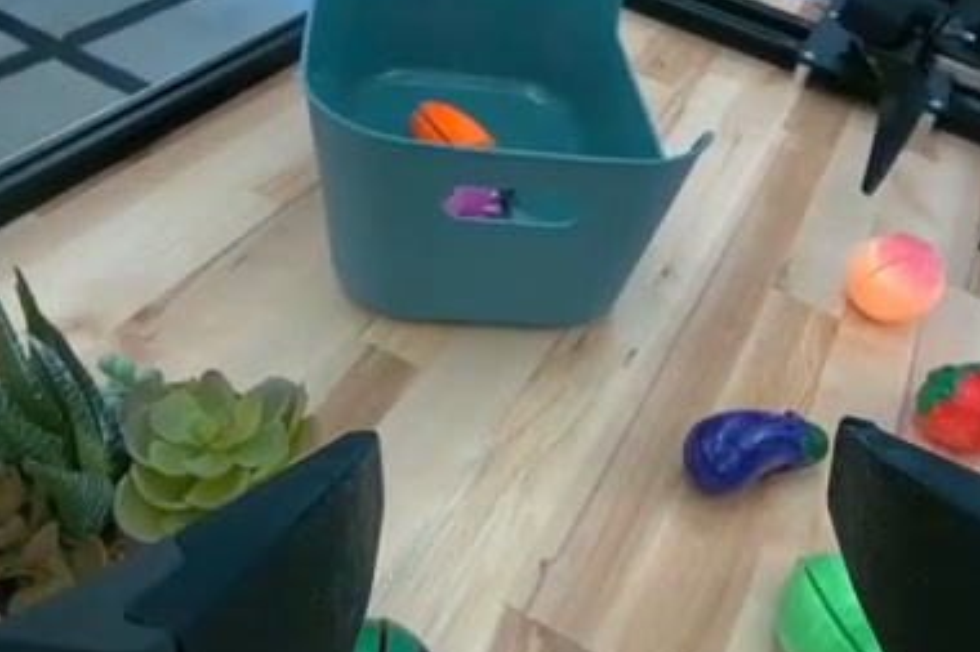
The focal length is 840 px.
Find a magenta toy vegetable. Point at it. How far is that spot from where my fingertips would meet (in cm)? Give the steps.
Where the fingertips would meet: at (601, 464), depth ≈ 11.0 cm
Magenta toy vegetable: at (749, 441), depth ≈ 37.3 cm
Forward = object depth - fingertip depth = 37.3 - 11.0 = 26.3 cm
Right of the fingertips ≈ 9.0 cm
Down from the fingertips ≈ 3.6 cm
Straight-line distance = √(forward² + right² + down²) = √(26.3² + 9.0² + 3.6²) = 28.0 cm
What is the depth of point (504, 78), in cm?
59.5
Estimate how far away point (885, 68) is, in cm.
46.8
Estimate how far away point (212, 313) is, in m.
0.41
